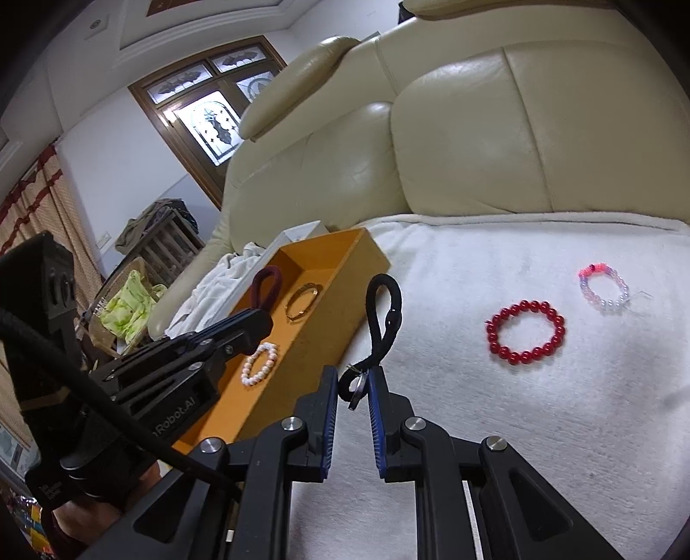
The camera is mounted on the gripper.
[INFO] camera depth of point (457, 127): 28.7 cm
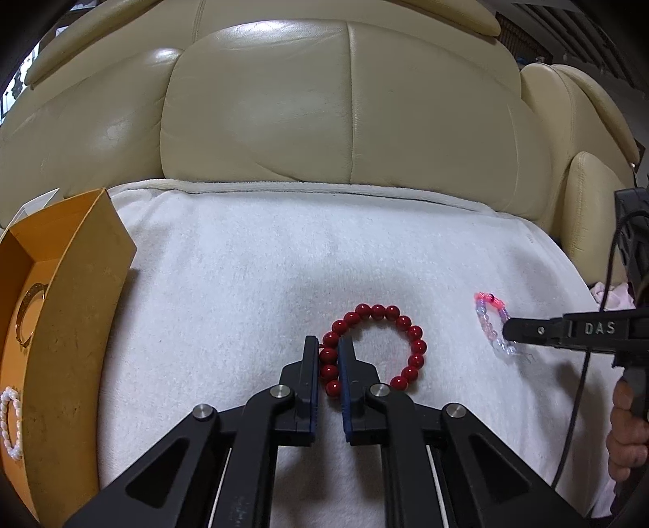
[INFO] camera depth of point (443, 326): 15.3 cm
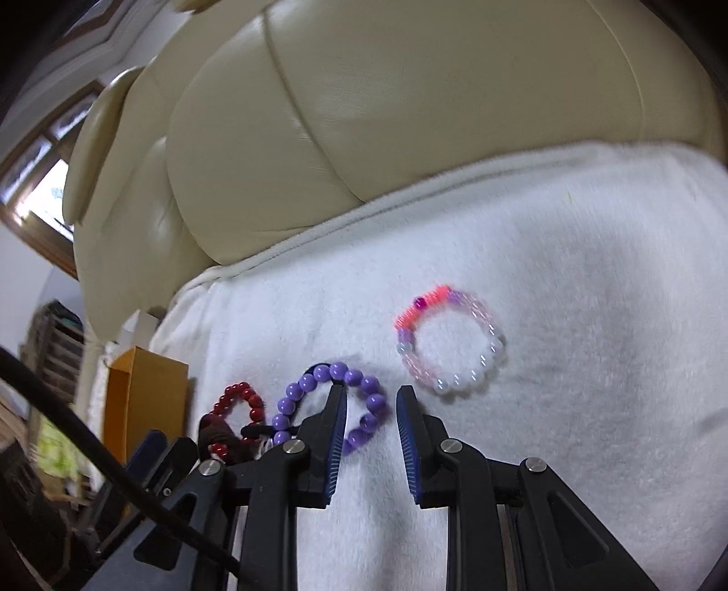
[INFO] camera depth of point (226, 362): 21.5 cm
